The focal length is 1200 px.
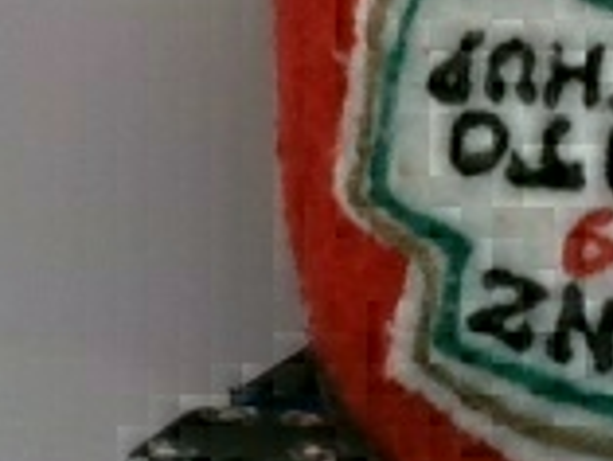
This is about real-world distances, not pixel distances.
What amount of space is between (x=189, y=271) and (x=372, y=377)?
0.247 ft

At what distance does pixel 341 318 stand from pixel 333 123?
1.9 cm

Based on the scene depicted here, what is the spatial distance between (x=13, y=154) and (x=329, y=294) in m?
0.084

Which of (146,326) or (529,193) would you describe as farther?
(146,326)

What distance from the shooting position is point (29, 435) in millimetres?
187

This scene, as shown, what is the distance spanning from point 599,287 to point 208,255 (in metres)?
0.087

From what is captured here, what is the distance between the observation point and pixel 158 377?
18.7 cm

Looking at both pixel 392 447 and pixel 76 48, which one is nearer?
pixel 392 447

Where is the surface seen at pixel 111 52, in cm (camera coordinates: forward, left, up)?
(18.1, 3.0, 2.7)

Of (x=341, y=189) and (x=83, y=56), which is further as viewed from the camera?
(x=83, y=56)

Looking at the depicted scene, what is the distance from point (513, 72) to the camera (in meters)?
0.107

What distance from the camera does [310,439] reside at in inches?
4.75

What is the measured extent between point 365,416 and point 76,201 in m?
0.082

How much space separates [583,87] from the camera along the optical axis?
0.349 ft

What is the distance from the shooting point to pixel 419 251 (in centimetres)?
11.1

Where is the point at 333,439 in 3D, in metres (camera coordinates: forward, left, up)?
(0.123, -0.003, -0.021)

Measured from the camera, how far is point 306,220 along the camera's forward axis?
0.379 ft

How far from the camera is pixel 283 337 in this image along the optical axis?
0.612 ft

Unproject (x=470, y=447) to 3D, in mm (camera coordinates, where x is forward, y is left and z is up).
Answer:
(113, -15, -20)

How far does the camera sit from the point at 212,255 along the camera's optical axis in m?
0.186
